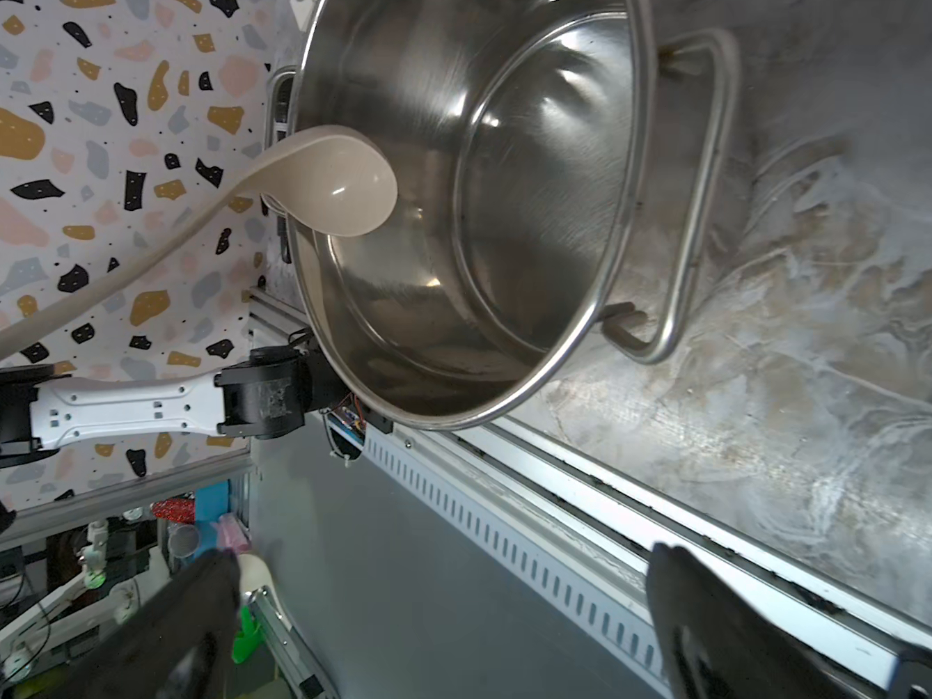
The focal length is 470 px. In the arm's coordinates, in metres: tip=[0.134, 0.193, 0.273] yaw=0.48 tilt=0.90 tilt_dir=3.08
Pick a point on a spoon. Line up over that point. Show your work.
Spoon: at (339, 186)
Where the gripper would land: (778, 386)
Offset right in the image: about -0.189 m
Offset up in the image: about 0.109 m
Image right, in the arm's axes = (cos(yaw), sin(yaw)) = (cos(0.48), sin(0.48)) = (0.887, 0.462)
Image up, in the arm's axes = (-sin(yaw), cos(yaw)) = (-0.462, 0.887)
Move = offset right * image right + offset up * image up = -0.189 * (0.887, 0.462) + 0.109 * (-0.462, 0.887) = (-0.218, 0.009) m
New position = tip + move = (0.134, 0.193) + (-0.218, 0.009) = (-0.084, 0.202) m
Length of the move = sqrt((-0.218)^2 + 0.009^2) = 0.218 m
Lined up already (within 0.02 m)? 0.218 >= 0.02, so no
